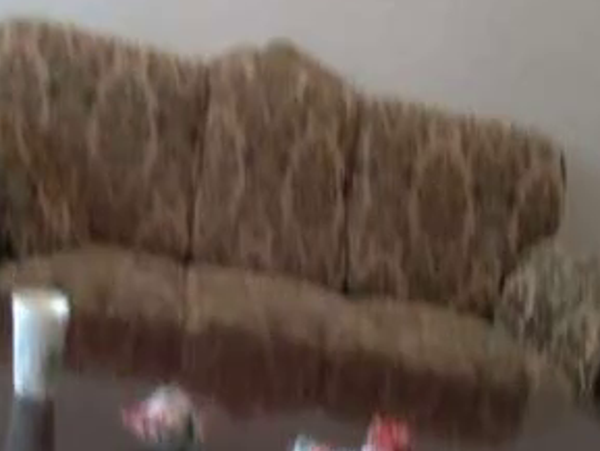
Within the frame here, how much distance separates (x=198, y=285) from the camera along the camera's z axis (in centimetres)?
197.7

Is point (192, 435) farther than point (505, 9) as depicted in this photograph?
No

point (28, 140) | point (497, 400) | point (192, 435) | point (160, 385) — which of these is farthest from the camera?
point (28, 140)

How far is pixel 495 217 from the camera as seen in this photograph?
2.473 meters

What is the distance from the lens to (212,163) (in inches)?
91.47

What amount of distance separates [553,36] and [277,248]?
1331 mm

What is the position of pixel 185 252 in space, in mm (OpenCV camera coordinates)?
(-393, 67, 2266)

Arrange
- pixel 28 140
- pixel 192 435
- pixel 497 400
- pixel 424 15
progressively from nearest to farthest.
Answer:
pixel 192 435
pixel 497 400
pixel 28 140
pixel 424 15

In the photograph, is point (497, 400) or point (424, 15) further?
point (424, 15)

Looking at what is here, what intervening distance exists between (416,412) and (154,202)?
51.56 inches

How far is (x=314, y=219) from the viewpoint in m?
2.369

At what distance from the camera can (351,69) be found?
2717mm

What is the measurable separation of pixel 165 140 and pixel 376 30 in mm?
933

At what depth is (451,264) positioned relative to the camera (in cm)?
242.7

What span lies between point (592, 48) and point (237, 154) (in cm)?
150.0

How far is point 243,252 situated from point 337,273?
32.9 cm

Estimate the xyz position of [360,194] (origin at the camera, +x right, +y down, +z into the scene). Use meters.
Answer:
(0.198, -0.080, 2.415)

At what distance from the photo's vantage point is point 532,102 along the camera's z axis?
2.844 metres

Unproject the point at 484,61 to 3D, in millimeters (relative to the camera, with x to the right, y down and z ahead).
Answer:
(711, -481, 2798)

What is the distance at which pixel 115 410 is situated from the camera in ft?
2.915

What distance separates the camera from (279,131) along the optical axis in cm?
237.5

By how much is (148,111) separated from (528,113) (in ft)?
4.987
